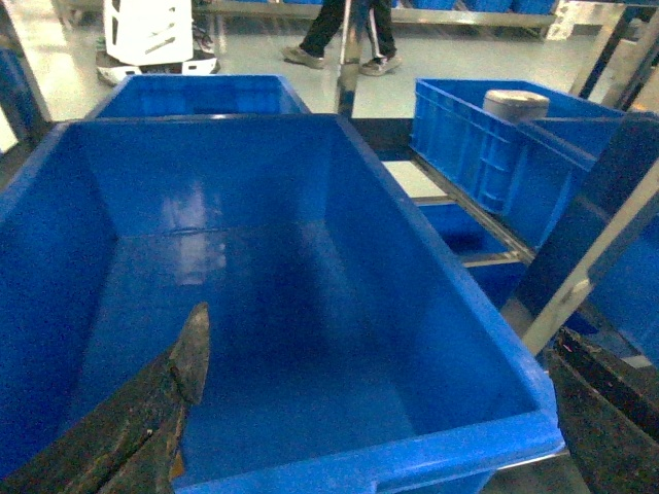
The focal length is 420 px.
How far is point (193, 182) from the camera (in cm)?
58.2
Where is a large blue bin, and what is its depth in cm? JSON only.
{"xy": [142, 95], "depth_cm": 86.7}
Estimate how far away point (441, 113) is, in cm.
90.1
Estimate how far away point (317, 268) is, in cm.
57.3
